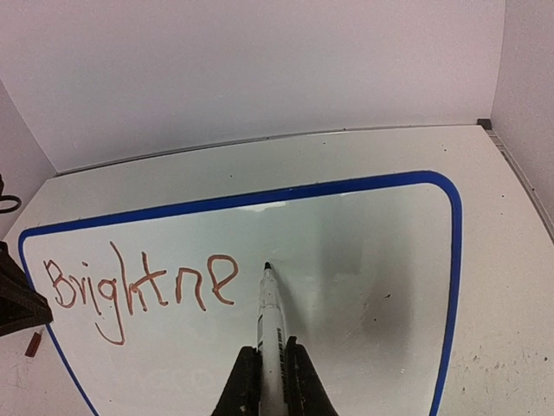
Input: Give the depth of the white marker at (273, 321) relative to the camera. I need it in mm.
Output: It's 109mm away.
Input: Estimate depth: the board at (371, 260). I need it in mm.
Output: The board at (371, 260) sits about 144mm away.
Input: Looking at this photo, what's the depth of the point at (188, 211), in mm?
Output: Maybe 153mm.
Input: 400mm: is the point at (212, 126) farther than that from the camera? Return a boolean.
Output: true
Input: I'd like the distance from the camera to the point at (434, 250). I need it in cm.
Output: I'd say 13.9cm.
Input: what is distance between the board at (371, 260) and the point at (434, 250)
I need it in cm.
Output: approx 3.5cm
